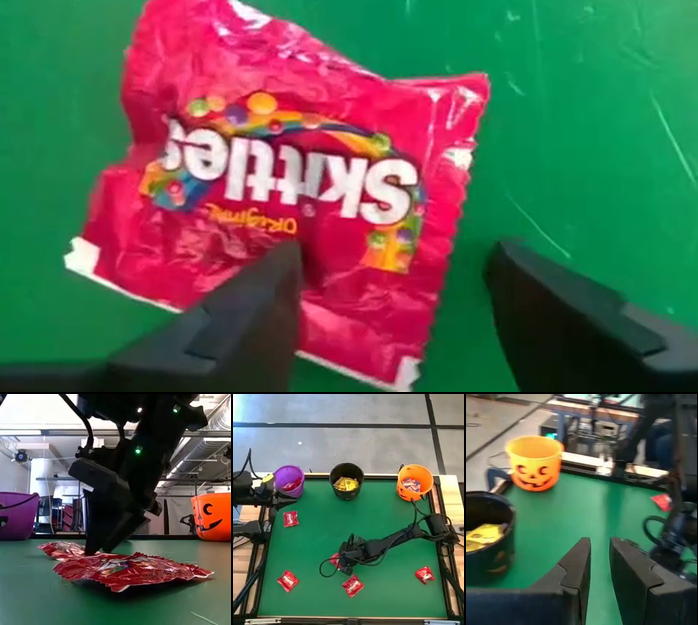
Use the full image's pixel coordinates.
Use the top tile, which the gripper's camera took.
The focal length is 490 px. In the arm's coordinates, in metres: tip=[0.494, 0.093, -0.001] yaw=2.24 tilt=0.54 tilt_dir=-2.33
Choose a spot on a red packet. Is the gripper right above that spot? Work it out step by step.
Red packet: pixel (279, 176)
Where the gripper would land: (403, 258)
Error right in the image ≈ -0.027 m
Error up in the image ≈ 0.017 m
Image right, in the arm's axes = (cos(yaw), sin(yaw)) = (cos(2.24), sin(2.24)) = (-0.620, 0.784)
Image up, in the arm's axes = (-sin(yaw), cos(yaw)) = (-0.784, -0.620)
Move = error right × image right + error up × image up = -0.027 × (-0.620, 0.784) + 0.017 × (-0.784, -0.620) = (0.003, -0.032) m
New position = tip + move = (0.494, 0.093) + (0.003, -0.032) = (0.497, 0.061) m
Length of the move = √(0.003² + (-0.032)²) = 0.032 m
Lined up (within 0.02 m)? 0.032 ≥ 0.02, so no
